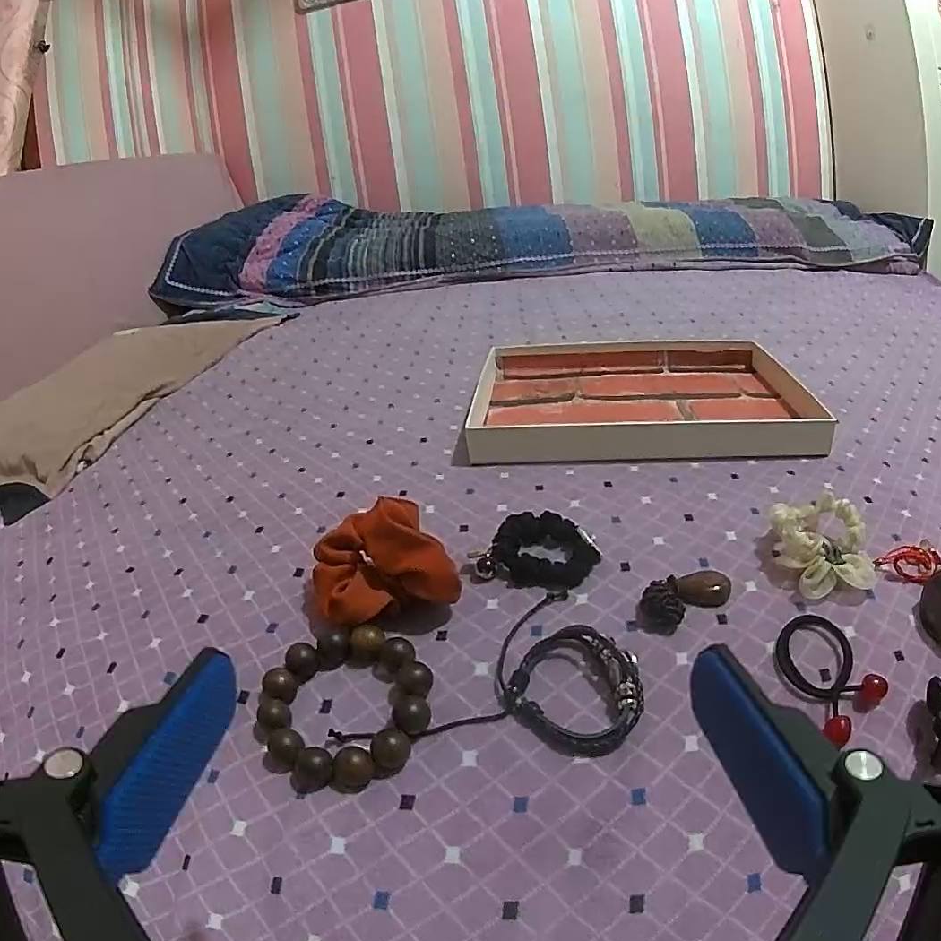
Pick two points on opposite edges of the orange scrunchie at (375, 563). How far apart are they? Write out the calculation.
Real size ≈ 5.5 cm
Opposite edges: (369, 510), (390, 605)
Apparent size = √((390 - 369)² + (605 - 510)²) = 97 px
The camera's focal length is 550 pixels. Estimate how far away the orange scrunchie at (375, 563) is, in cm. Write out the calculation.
Distance = focal length × real size / apparent size = 550 × 5.5 / 97 = 31.2 cm
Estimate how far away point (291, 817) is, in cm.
22.1
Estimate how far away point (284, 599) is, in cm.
34.5
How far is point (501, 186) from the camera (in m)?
1.727
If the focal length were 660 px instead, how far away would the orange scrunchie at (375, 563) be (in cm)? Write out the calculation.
Distance = focal length × real size / apparent size = 660 × 5.5 / 97 = 37.4 cm
